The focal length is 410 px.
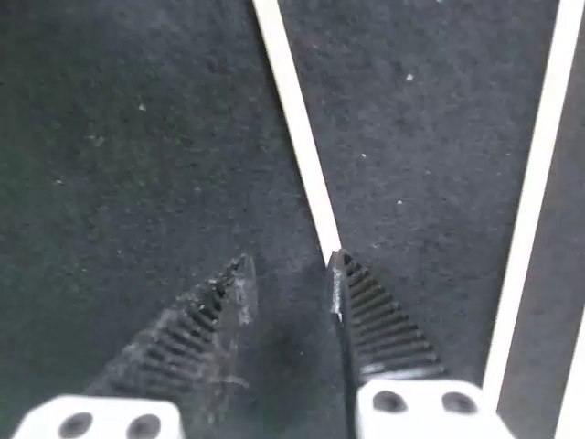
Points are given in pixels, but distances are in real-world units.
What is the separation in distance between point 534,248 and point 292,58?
10.1 cm

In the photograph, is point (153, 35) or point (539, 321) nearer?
point (153, 35)

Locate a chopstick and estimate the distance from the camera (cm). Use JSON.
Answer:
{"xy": [292, 120], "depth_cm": 12.3}

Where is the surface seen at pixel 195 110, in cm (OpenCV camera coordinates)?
(-2.7, -3.0, 12.0)

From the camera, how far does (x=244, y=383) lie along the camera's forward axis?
0.473 feet

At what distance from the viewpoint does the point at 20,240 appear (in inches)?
4.94

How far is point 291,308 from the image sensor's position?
0.138 meters

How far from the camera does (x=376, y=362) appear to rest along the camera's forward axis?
0.087m

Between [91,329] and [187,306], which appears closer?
[187,306]

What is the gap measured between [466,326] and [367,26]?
10.4cm

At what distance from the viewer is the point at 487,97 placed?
0.126 m

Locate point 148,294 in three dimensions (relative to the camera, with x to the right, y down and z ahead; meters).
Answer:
(-0.044, 0.026, 0.133)

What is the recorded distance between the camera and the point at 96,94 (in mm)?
117

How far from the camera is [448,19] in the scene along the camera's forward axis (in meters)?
0.119

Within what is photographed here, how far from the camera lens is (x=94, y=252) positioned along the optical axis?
12.8 cm

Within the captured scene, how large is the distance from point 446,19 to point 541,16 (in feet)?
0.095

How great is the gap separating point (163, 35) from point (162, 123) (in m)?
0.024
